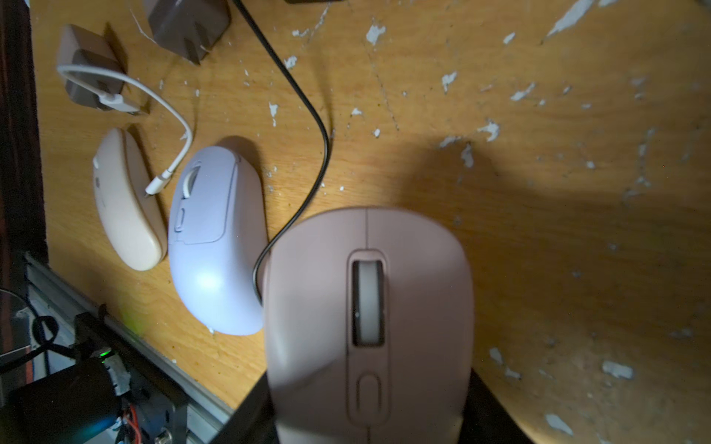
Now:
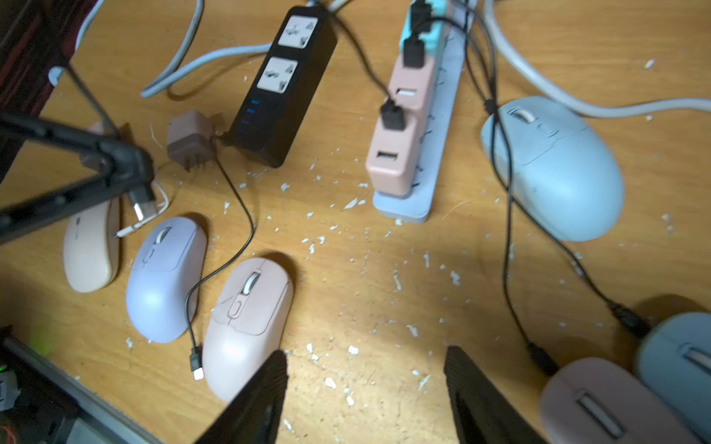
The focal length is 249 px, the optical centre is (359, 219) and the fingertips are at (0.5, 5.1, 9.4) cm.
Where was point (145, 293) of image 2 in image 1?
[195, 275]
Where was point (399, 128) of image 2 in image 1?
out of view
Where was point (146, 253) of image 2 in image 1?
[176, 217]
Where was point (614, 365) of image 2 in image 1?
out of view
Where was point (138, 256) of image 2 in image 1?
[170, 223]
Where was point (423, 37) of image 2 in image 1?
out of view
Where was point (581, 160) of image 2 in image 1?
out of view
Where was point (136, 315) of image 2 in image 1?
[195, 308]
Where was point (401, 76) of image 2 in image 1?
out of view
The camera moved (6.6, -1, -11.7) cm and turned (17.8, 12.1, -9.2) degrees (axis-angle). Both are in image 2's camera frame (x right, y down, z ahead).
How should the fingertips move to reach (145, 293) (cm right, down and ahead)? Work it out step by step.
In image 1: (195, 275)
Lens distortion: small
With the camera's turn undone = (195, 275) rotated by (-17.8, -12.1, 9.2) degrees = (58, 344)
Parallax in x = 58 − 145 = -87 px
Pixels from centre = 58 − 359 = -301 px
Depth = (focal length × move right − pixels from centre × move ahead) / parallax = (249 × 6.6 − (-301) × (-11.7)) / (-87) = (1643.4 − 3521.7) / (-87) = -1878.3 / (-87) = 21.6 cm
Right of the camera ≈ -18.7 cm
Down from the camera ≈ 6.0 cm
Offset = (right, down, depth) − fingertips = (-18.7, 6.0, 21.6) − (0.5, 5.1, 9.4) = (-19.2, 0.9, 12.2) cm
Would closing now pinch that exact spot? no
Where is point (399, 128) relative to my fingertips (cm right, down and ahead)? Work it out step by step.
In image 1: out of view, so can't triangulate
Depth ≈ 14.9 cm
Right of the camera ≈ 2.4 cm
Down from the camera ≈ -5.1 cm
Offset = (right, down, depth) − fingertips = (2.4, -5.1, 14.9) − (0.5, 5.1, 9.4) = (1.9, -10.2, 5.5) cm
Would closing now pinch that exact spot? no
